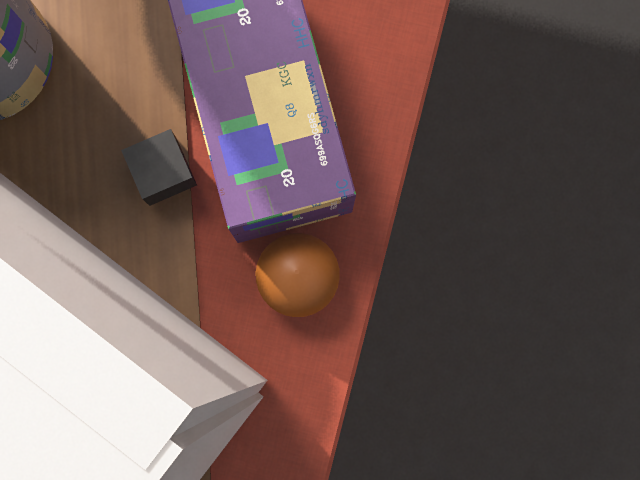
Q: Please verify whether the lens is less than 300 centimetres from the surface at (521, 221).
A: yes
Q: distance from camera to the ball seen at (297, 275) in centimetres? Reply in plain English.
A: Somewhere near 59.0 centimetres.
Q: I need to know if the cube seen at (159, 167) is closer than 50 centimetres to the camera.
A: no
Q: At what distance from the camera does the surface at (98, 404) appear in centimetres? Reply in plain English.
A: Looks like 24.9 centimetres.
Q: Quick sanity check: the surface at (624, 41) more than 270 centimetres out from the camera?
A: no
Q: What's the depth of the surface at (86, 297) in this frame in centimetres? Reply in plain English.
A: It's roughly 31.3 centimetres from the lens.
